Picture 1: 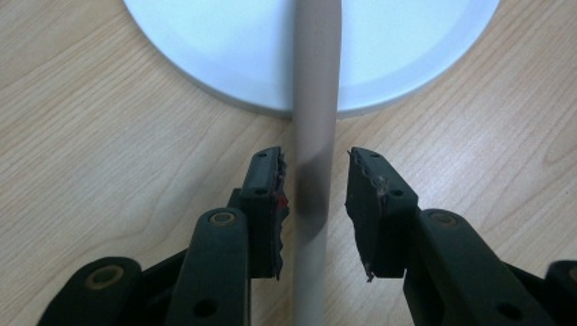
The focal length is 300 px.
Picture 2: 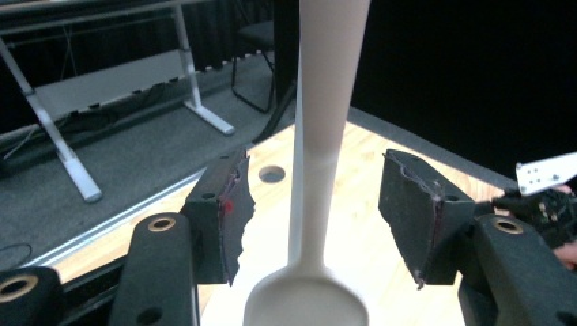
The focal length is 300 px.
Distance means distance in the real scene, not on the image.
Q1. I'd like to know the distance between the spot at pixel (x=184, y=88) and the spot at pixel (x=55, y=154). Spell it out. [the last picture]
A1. Eighty-six centimetres.

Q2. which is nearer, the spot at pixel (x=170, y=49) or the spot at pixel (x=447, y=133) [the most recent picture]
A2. The spot at pixel (x=447, y=133).

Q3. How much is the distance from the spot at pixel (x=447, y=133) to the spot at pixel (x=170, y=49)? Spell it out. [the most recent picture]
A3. One hundred sixty-eight centimetres.

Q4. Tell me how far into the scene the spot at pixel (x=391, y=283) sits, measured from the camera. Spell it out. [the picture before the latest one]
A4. Fourteen centimetres.

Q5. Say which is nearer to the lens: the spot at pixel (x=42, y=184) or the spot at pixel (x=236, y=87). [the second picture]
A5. The spot at pixel (x=42, y=184).

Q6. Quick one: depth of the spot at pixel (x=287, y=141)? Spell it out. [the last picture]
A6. Sixty-two centimetres.

